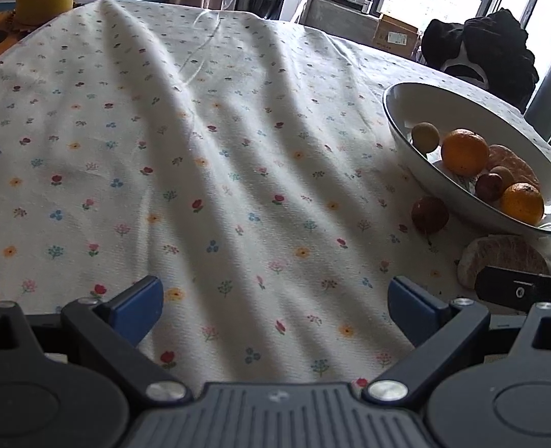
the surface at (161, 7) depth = 18 inches
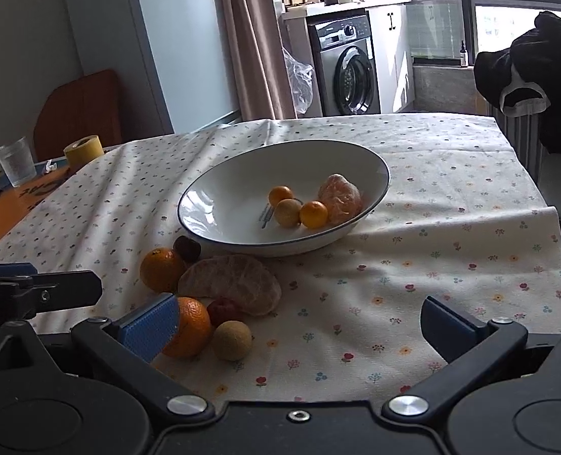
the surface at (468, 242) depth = 11 inches
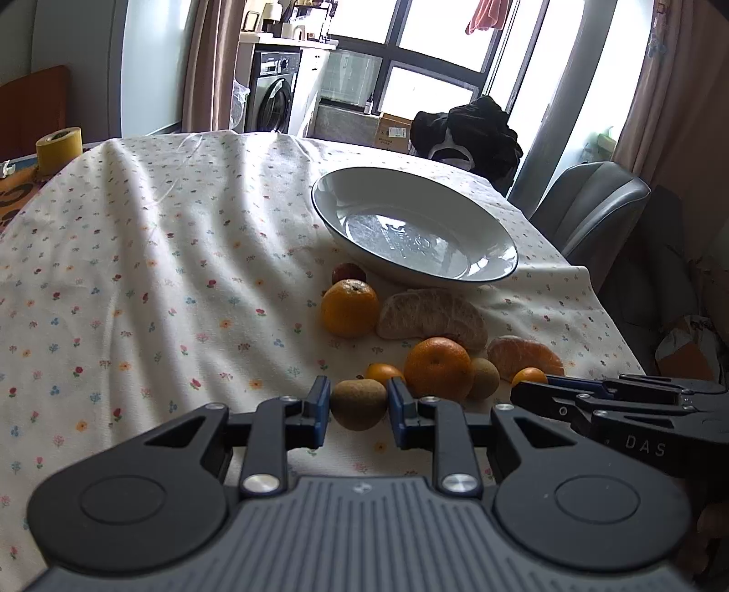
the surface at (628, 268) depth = 42 inches
